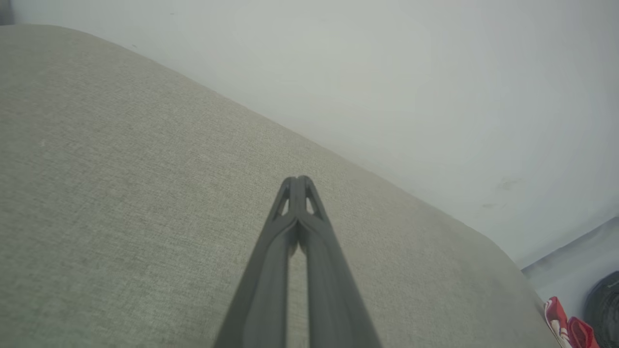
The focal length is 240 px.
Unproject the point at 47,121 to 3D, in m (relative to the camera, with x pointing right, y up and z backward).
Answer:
(-0.227, 0.039, -0.195)

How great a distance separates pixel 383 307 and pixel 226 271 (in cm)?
15.9

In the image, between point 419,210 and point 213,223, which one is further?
point 419,210

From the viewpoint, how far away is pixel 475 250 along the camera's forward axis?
462 millimetres

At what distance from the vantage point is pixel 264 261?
0.064m

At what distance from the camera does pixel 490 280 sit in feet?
1.309

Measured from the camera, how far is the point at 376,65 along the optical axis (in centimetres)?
54.9

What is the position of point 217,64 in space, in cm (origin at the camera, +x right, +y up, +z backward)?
(-21.3, 23.8, -55.3)

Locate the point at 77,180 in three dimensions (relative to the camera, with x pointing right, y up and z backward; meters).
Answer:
(-0.176, -0.011, -0.174)

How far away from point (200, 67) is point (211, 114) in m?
0.296

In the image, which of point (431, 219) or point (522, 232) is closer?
point (431, 219)

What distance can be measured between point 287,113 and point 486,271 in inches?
21.12

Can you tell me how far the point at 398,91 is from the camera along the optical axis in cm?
58.2

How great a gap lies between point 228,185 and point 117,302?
12.9cm

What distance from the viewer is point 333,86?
57.7cm

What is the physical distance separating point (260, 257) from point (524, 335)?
0.480m

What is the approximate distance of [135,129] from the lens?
23.9 centimetres

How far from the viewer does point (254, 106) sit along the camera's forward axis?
60.9 cm

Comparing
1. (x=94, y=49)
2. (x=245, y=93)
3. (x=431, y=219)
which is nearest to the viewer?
(x=94, y=49)

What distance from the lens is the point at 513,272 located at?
482 millimetres

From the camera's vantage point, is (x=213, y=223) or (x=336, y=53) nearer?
(x=213, y=223)

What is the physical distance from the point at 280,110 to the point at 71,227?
19.90 inches

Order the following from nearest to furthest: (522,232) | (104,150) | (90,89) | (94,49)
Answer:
(104,150) → (90,89) → (94,49) → (522,232)
